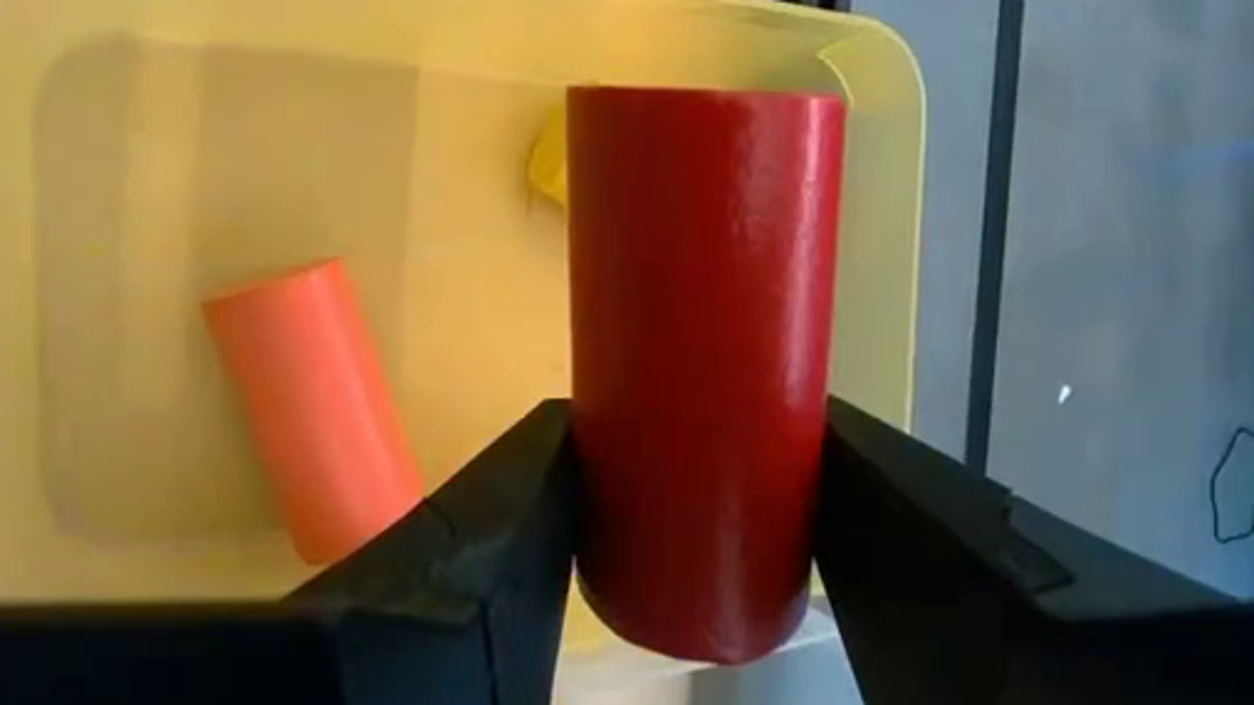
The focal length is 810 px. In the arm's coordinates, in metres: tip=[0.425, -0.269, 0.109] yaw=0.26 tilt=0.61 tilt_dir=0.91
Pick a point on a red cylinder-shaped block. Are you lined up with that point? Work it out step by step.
Red cylinder-shaped block: at (706, 335)
Spot straight below the gripper: (438, 380)
Gap right in the picture ≈ -0.014 m (measured parallel to the ground, though from here the point appears right of the landing spot)
Gap up in the picture ≈ 0.016 m
Picture right, in the arm's axes = (cos(yaw), sin(yaw)) = (cos(0.26), sin(0.26)) = (0.966, 0.257)
Picture up, in the arm's axes = (-sin(yaw), cos(yaw)) = (-0.257, 0.966)
Move = gap right × picture right + gap up × picture up = -0.014 × (0.966, 0.257) + 0.016 × (-0.257, 0.966) = (-0.018, 0.012) m
Goal = tip + move = (0.425, -0.269) + (-0.018, 0.012) = (0.407, -0.257) m
Length of the move = √((-0.018)² + 0.012²) = 0.022 m
Lined up (within 0.02 m)? 0.022 ≥ 0.02, so no
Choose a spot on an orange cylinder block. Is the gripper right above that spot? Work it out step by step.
Orange cylinder block: at (320, 421)
Spot straight below the gripper: (438, 380)
Gap right in the picture ≈ -0.034 m
Gap up in the picture ≈ -0.004 m
Picture right, in the arm's axes = (cos(yaw), sin(yaw)) = (cos(0.26), sin(0.26)) = (0.966, 0.257)
Picture up, in the arm's axes = (-sin(yaw), cos(yaw)) = (-0.257, 0.966)
Move = gap right × picture right + gap up × picture up = -0.034 × (0.966, 0.257) + (-0.004) × (-0.257, 0.966) = (-0.032, -0.013) m
Goal = tip + move = (0.425, -0.269) + (-0.032, -0.013) = (0.393, -0.282) m
Length of the move = √((-0.032)² + (-0.013)²) = 0.035 m
Lined up (within 0.02 m)? 0.035 ≥ 0.02, so no
